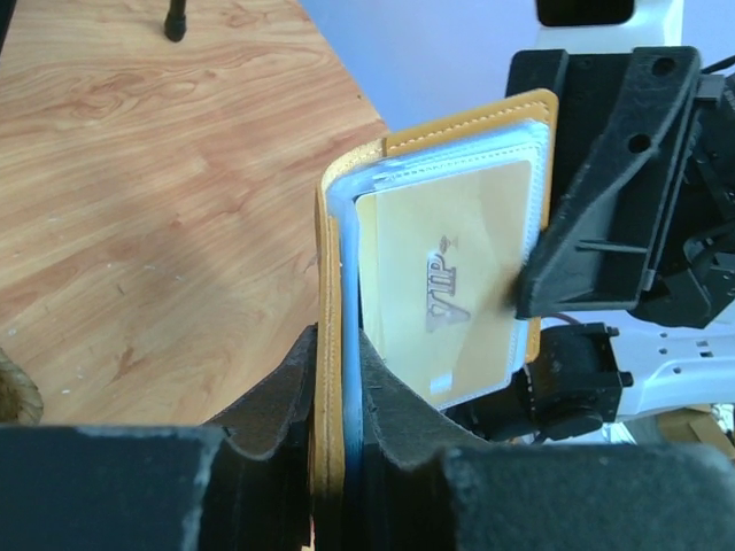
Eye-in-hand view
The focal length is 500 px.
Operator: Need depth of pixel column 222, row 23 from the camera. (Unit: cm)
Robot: 50.0 cm
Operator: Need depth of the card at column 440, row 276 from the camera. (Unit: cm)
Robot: 15.4 cm
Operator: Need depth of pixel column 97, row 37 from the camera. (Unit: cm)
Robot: 36.8 cm
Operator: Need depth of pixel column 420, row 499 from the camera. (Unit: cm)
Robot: 4.0 cm
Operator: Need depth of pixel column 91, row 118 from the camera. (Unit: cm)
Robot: 33.2 cm
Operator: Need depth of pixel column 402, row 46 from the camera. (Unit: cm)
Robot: 66.4 cm
